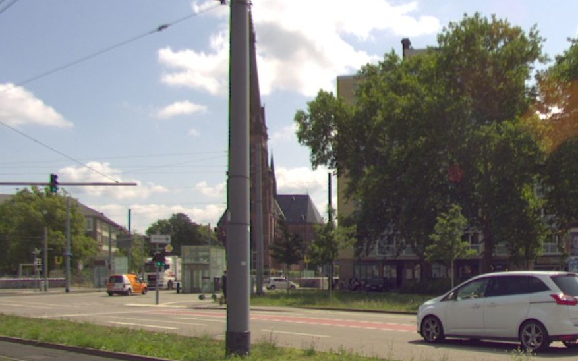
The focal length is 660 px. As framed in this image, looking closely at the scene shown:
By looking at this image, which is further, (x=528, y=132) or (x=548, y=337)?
(x=528, y=132)

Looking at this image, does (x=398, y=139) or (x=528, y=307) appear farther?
(x=398, y=139)

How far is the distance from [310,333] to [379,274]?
51179mm

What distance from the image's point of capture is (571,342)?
11.6 metres

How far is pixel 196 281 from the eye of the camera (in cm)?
6271

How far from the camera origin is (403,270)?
231ft

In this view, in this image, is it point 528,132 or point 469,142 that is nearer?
point 528,132

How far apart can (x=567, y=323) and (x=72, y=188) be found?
2662 centimetres

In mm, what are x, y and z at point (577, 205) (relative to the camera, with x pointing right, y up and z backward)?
(20031, -1494, -43286)

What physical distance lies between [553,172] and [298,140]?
22596 millimetres

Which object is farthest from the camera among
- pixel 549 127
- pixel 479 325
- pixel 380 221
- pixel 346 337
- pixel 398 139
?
pixel 380 221

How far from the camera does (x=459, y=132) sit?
4174 cm

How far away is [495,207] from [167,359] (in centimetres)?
3070

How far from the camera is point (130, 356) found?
12.7 meters

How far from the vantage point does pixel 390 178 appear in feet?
150

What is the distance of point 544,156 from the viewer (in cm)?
3815

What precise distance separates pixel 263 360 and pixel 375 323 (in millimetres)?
12999

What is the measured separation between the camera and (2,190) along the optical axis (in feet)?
104

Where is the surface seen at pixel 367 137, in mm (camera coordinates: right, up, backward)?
(6113, 3230, -51165)

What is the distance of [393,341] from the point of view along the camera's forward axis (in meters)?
16.0

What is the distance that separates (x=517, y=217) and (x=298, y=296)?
1640 centimetres

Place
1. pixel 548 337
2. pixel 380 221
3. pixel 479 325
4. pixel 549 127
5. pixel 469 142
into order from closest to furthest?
1. pixel 548 337
2. pixel 479 325
3. pixel 549 127
4. pixel 469 142
5. pixel 380 221

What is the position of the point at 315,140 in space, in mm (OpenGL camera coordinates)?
(2201, 3004, -52780)
